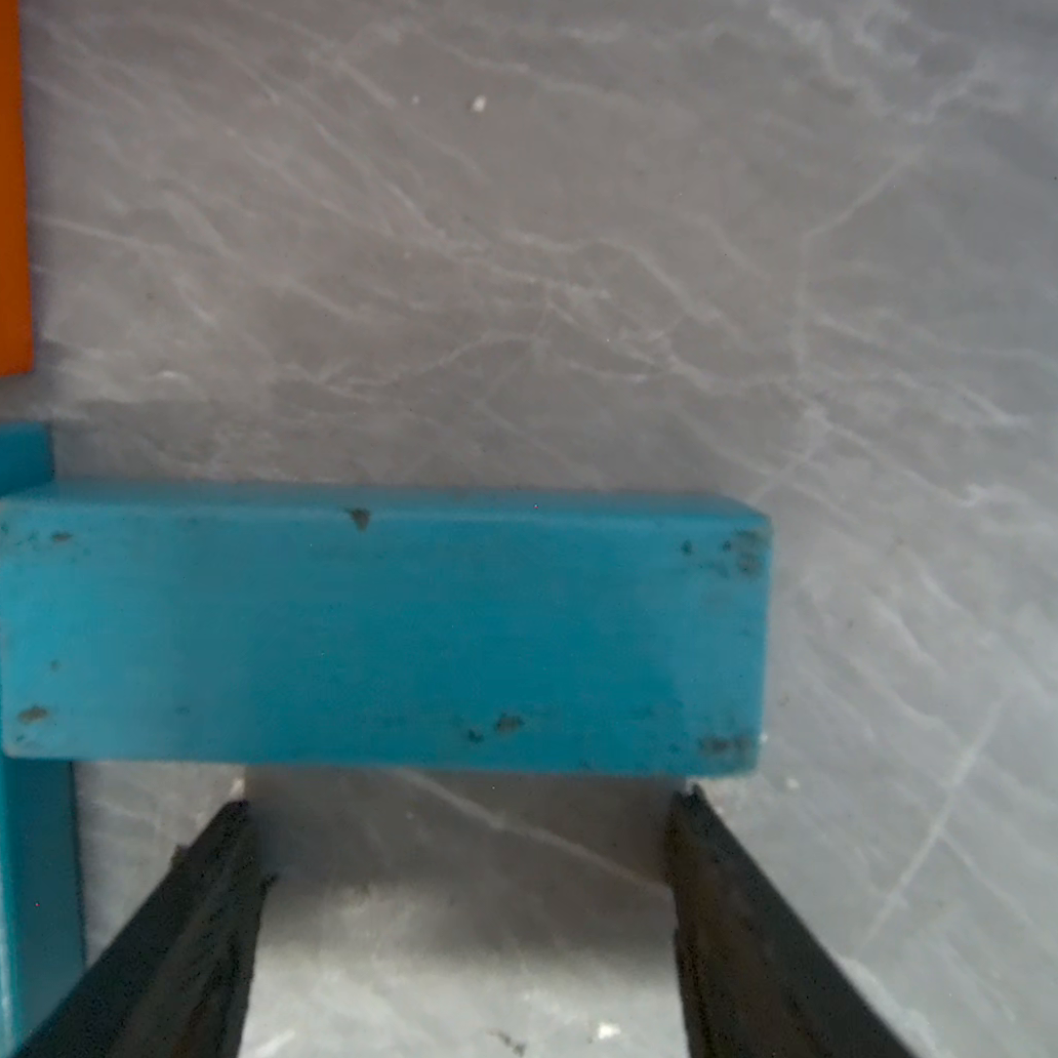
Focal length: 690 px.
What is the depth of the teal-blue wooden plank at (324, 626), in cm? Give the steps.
Physical size ≈ 8.9 cm
Endpoints: (0, 618), (764, 638)
Size in the image = √((764 - 0)² + (638 - 618)²) = 764 px
Depth = focal length × physical size / size in the image = 690 × 8.9 / 764 = 8.0 cm
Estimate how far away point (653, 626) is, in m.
0.079
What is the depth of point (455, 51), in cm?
8.8
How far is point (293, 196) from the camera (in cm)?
9.0
